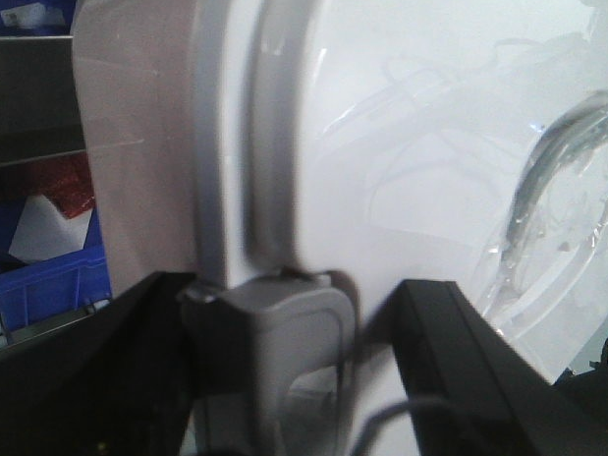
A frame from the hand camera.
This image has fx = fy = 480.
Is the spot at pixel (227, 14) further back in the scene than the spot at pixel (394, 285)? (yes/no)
No

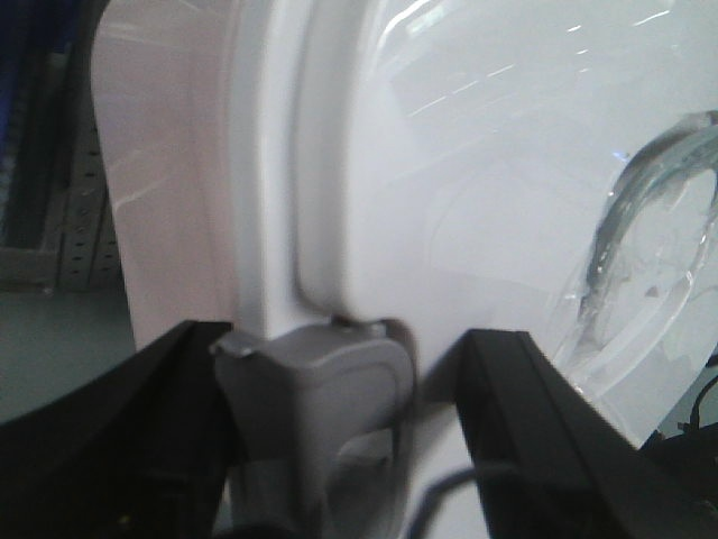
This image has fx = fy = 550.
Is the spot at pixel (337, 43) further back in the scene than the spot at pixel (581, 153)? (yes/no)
No

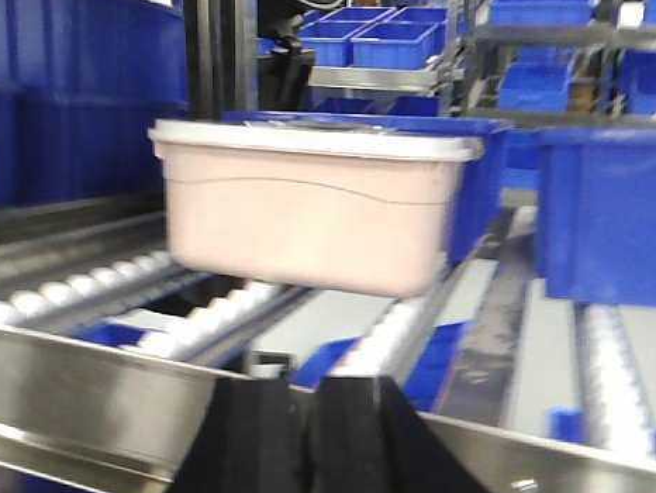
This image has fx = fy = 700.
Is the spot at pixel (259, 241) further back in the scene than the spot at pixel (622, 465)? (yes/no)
Yes

